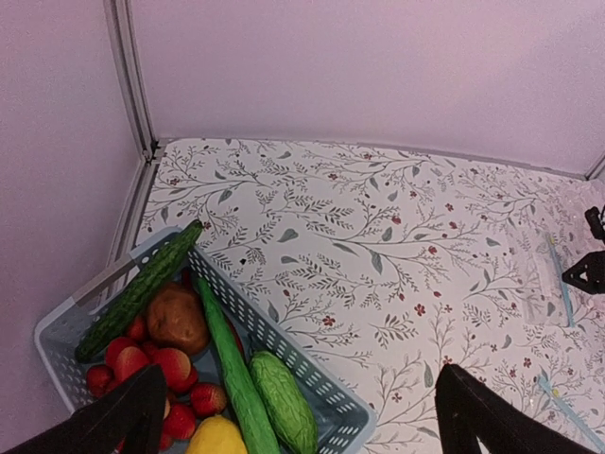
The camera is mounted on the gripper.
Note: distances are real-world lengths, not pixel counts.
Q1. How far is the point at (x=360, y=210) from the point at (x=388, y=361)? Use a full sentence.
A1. Measured point to point, the point at (x=360, y=210) and the point at (x=388, y=361) are 23.5 cm apart.

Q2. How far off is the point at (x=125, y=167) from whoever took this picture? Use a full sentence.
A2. The estimated depth of the point at (x=125, y=167) from the camera is 49.2 cm.

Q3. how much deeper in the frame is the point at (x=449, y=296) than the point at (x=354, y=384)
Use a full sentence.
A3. In this image, the point at (x=449, y=296) is behind the point at (x=354, y=384) by roughly 8.1 cm.

